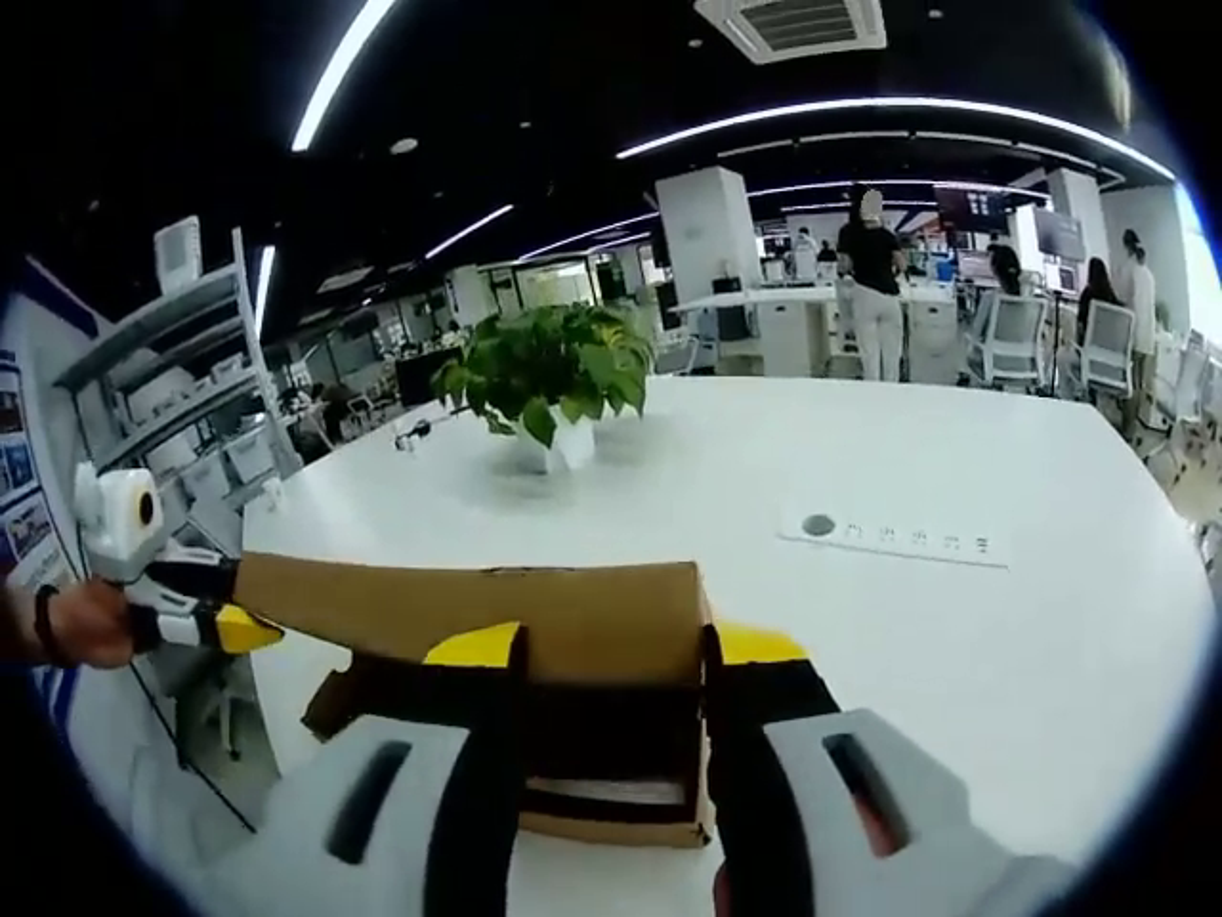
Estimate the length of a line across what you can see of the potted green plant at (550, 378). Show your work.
Actual size ≈ 27.1 cm
Edges: (504, 432), (610, 310)
Apparent size = √((610 − 504)² + (432 − 310)²) = 162 px
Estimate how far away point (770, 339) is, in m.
2.857
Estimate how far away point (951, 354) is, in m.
1.878
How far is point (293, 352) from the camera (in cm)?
437.2
